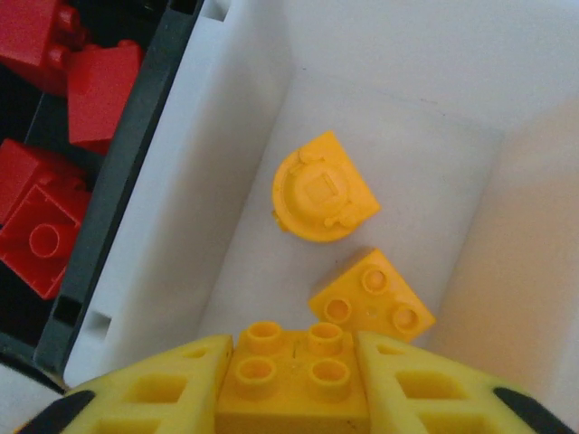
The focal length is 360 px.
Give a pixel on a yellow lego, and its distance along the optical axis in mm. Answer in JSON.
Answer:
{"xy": [295, 375], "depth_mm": 76}

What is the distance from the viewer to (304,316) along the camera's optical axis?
0.533 feet

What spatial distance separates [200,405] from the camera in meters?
0.06

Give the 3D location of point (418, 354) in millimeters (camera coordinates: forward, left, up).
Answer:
(75, -28, -29)

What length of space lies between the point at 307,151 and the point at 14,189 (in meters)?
0.12

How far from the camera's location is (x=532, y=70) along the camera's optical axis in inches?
4.24

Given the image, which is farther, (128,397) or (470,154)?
(470,154)

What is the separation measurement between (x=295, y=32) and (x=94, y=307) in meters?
0.12

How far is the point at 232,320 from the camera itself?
16.6 centimetres

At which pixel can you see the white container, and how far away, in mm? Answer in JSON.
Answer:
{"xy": [226, 171], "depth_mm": 124}

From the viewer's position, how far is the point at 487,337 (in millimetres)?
112

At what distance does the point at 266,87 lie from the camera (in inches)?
5.37

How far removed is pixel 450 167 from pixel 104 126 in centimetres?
14.9

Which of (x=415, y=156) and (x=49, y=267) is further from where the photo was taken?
(x=415, y=156)

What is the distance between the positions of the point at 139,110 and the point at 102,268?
4.4 cm

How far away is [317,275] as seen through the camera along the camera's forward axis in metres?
0.16

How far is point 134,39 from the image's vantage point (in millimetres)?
179

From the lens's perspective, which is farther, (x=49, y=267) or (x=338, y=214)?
(x=49, y=267)

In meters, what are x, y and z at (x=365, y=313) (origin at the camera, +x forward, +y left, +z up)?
(0.121, -0.027, -0.032)
